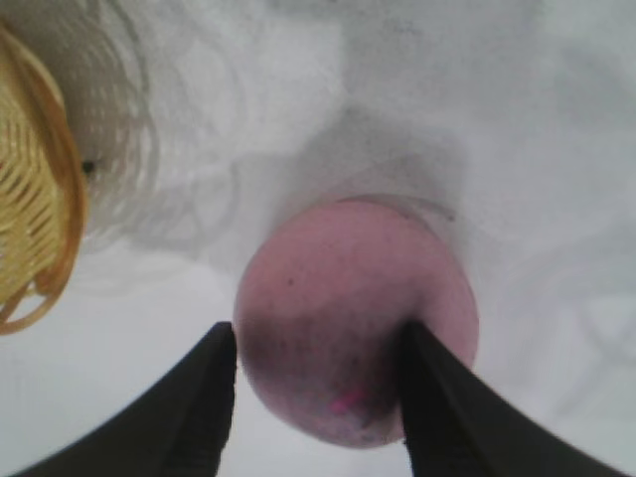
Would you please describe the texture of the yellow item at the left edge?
The yellow item has a woven, lattice-like texture.

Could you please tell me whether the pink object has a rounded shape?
Yes, the pink object has a rounded shape.

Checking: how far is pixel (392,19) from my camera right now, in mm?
132 mm

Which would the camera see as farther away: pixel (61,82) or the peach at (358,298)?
pixel (61,82)

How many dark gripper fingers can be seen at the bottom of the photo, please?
Two gripper fingers.

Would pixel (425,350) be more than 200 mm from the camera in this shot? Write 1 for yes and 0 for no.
0

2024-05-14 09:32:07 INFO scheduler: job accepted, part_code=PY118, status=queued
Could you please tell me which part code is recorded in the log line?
The part code recorded in the log line is PY118.

